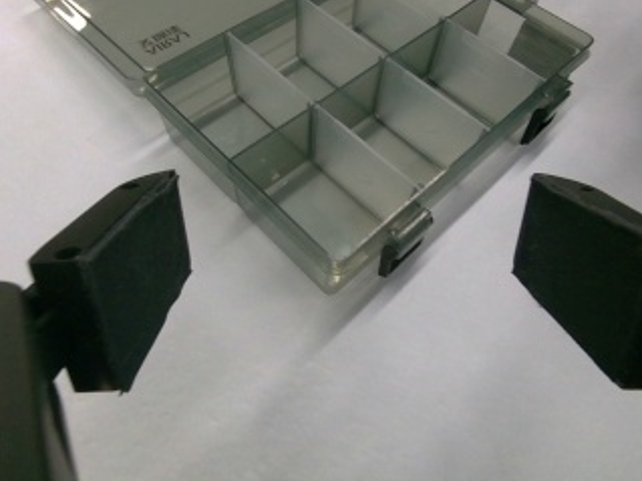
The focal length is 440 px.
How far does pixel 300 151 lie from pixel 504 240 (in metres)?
0.111

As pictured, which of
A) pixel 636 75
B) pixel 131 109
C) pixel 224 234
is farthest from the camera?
pixel 636 75

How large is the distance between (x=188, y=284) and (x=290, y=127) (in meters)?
0.084

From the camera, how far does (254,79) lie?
0.224m

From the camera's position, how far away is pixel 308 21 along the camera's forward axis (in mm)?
240

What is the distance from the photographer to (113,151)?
0.751 feet

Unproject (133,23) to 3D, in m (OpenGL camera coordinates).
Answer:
(-0.110, 0.128, -0.258)

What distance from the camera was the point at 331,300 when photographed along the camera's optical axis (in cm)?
19.8

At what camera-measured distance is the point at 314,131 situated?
0.685ft

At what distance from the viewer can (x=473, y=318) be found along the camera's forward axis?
0.645ft

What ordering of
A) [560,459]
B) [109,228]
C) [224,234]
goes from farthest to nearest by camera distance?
[224,234] → [560,459] → [109,228]

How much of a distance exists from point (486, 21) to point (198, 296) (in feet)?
0.763

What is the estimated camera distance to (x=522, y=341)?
0.632 ft

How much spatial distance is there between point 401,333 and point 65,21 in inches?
10.19

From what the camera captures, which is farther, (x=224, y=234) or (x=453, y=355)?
(x=224, y=234)

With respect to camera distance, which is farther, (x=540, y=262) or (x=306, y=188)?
(x=306, y=188)

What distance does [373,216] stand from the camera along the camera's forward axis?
21.9cm

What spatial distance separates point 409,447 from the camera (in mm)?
171

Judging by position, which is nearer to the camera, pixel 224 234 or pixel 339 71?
pixel 224 234

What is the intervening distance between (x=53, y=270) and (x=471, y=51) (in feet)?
0.756

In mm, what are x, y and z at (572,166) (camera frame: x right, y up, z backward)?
(141, 42, -241)

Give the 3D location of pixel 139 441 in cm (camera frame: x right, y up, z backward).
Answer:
(-6.9, -7.7, -16.7)

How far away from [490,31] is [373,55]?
97 millimetres
